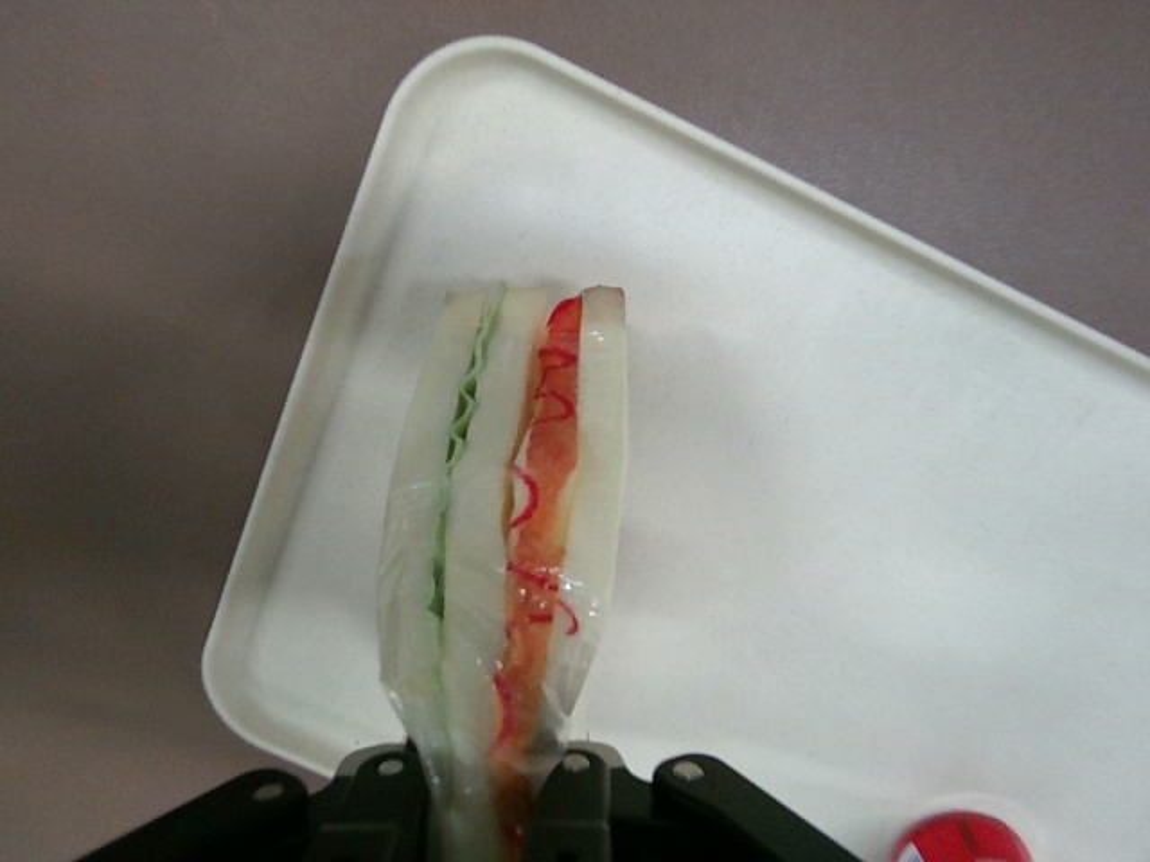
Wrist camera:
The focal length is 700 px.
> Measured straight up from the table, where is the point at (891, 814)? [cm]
Roughly 0.0 cm.
